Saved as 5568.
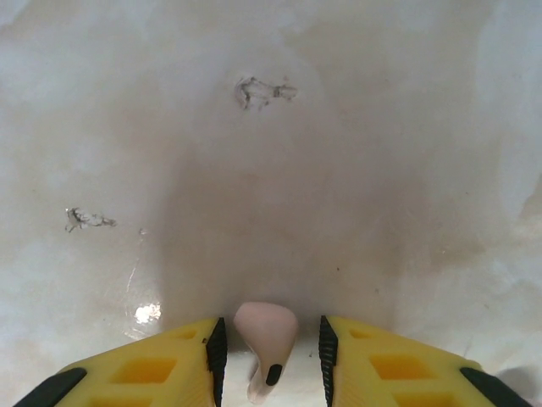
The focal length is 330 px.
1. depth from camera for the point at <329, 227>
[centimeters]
8.4
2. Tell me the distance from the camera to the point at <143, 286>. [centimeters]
8.9
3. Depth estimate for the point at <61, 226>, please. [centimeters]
8.5
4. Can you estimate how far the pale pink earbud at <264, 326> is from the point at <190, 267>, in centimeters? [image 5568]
2.5
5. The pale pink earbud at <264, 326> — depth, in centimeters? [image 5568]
8.7
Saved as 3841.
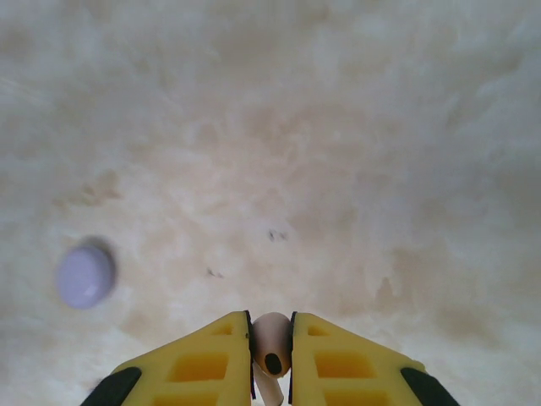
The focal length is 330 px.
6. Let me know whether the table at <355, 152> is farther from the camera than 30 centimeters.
no
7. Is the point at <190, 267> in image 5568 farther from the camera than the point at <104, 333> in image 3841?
no
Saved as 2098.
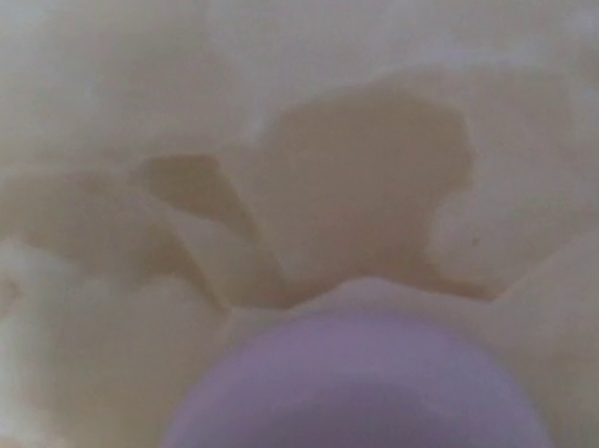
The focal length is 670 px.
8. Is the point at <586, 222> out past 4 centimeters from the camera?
yes
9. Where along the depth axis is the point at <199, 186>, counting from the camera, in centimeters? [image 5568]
8.1
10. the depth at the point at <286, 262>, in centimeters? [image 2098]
8.6
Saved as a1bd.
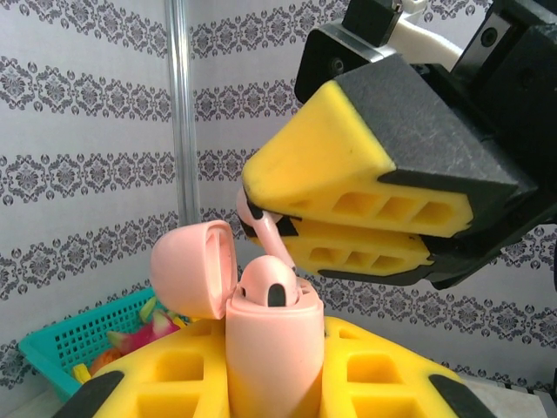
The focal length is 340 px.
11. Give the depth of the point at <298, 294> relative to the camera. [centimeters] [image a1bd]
7.0
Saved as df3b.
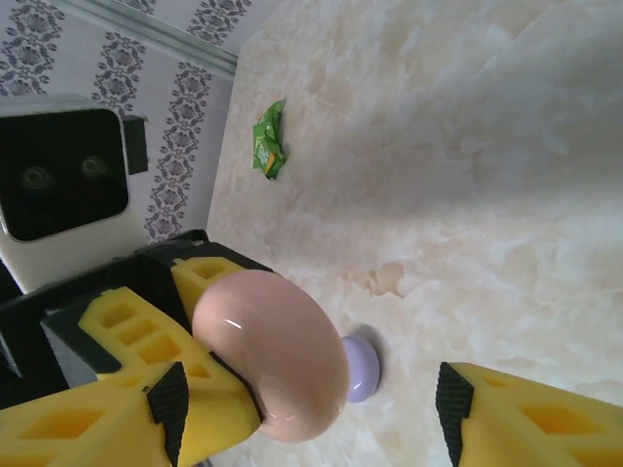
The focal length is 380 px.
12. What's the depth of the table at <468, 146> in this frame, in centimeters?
25.6
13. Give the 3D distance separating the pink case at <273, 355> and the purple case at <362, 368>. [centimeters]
20.2
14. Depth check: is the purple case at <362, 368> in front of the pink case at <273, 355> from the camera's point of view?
no
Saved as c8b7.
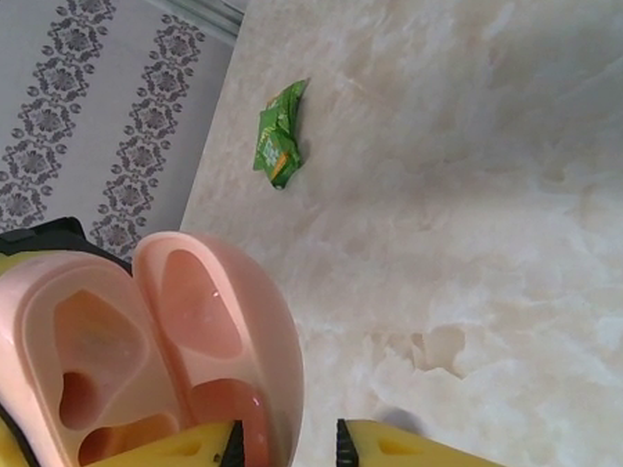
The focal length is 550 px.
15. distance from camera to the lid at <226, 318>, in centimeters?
8.8
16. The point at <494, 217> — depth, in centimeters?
29.8
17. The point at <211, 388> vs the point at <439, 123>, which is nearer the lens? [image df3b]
point at <211, 388>
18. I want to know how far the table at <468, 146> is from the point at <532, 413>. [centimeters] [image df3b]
21.8
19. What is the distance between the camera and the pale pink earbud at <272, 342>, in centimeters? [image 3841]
8.1
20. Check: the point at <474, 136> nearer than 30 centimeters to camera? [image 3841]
yes
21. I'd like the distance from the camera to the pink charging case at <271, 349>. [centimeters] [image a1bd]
6.0
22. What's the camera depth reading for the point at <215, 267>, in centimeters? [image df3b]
14.4
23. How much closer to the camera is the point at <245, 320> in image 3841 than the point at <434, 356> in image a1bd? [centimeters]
55.6
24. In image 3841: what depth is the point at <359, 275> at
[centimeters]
19.7
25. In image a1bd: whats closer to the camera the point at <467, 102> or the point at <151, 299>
point at <467, 102>
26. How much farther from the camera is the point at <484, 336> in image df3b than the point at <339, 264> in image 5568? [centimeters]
13.4
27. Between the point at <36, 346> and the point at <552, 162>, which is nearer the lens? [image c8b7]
point at <36, 346>
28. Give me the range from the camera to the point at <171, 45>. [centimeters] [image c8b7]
80.6
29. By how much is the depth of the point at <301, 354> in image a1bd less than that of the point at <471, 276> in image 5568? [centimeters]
2.6
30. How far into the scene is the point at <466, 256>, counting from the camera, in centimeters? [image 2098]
8.3
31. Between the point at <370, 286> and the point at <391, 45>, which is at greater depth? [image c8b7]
point at <391, 45>
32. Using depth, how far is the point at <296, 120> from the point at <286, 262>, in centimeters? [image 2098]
1.8
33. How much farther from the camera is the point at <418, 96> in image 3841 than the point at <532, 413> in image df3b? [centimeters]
12.8
